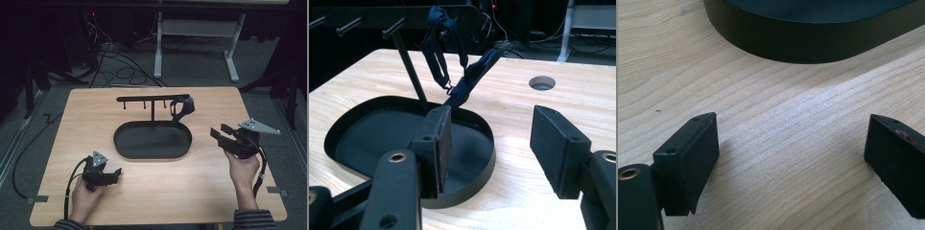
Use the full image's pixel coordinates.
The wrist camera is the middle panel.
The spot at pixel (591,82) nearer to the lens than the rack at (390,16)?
no
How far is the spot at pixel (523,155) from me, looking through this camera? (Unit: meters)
0.286
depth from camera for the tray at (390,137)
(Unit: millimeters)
366
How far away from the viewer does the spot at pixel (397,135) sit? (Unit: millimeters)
365
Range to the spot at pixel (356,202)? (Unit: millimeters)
68
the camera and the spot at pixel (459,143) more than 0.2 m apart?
yes
